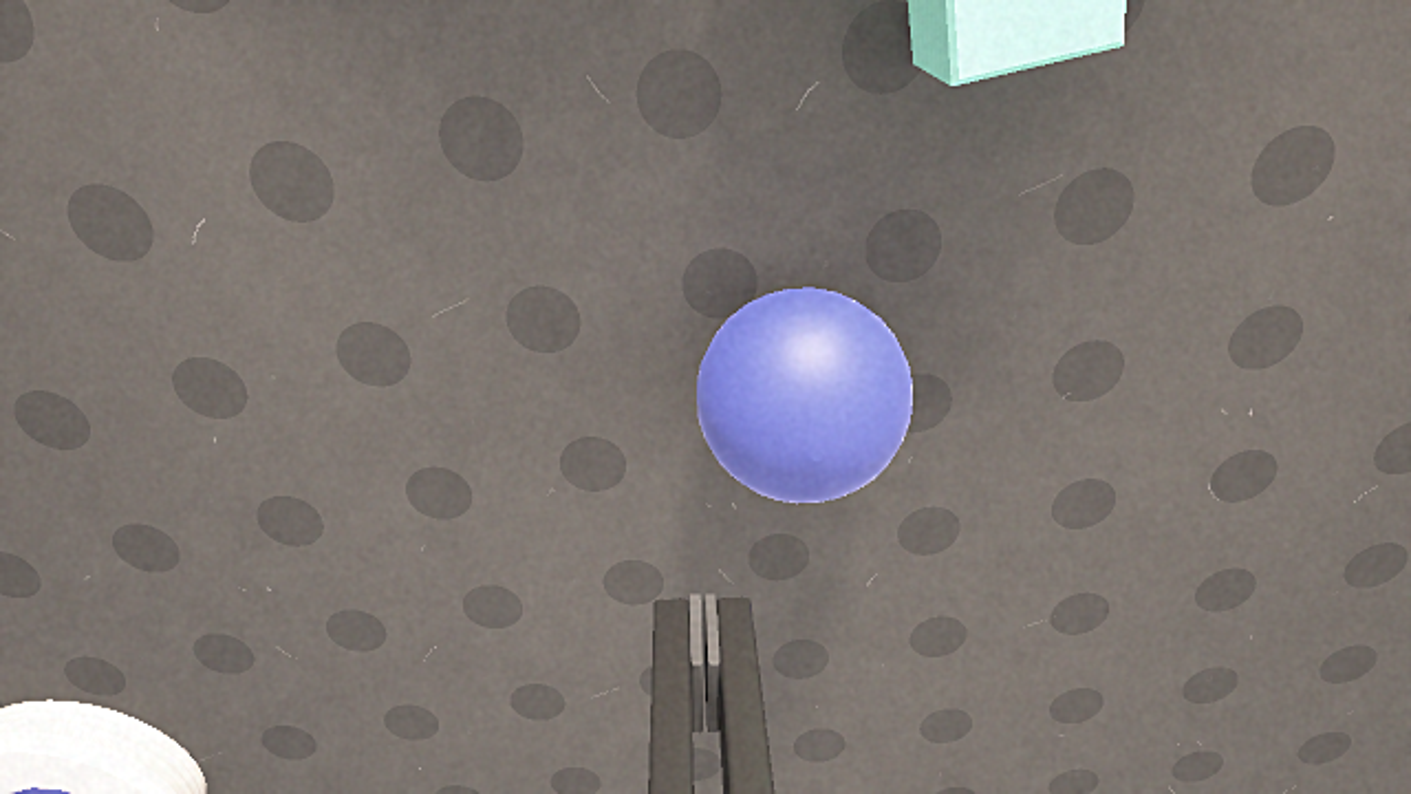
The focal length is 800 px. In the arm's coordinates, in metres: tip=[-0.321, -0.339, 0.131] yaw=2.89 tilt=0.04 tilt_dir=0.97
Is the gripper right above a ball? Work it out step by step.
Ball: at (803, 395)
Going straight down, the gripper lands at: (696, 386)
Error right in the picture ≈ 0.024 m
Error up in the picture ≈ 0.027 m
Picture right, in the arm's axes = (cos(yaw), sin(yaw)) = (cos(2.89), sin(2.89)) = (-0.969, 0.249)
Picture up, in the arm's axes = (-sin(yaw), cos(yaw)) = (-0.249, -0.969)
Move = error right × picture right + error up × picture up = 0.024 × (-0.969, 0.249) + 0.027 × (-0.249, -0.969) = (-0.030, -0.020) m
New position = tip + move = (-0.321, -0.339) + (-0.030, -0.020) = (-0.351, -0.359) m
Distance to move = √((-0.030)² + (-0.020)²) = 0.036 m
Lined up (within 0.02 m)? 0.036 ≥ 0.02, so no
